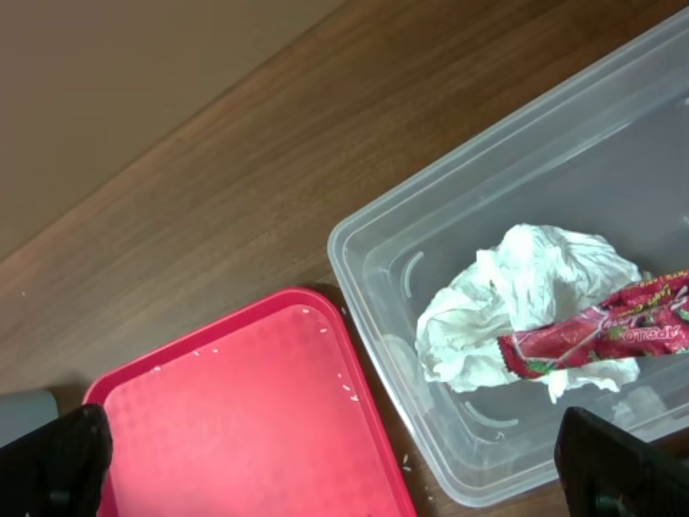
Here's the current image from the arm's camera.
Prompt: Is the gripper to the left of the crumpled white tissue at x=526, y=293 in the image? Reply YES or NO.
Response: YES

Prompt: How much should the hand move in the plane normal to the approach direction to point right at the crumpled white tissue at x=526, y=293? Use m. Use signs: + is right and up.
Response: 0.131, -0.084

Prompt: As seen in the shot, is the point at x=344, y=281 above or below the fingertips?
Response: above

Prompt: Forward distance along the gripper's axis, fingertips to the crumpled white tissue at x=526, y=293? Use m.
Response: 0.208

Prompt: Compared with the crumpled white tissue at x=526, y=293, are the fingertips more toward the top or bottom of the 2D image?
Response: bottom

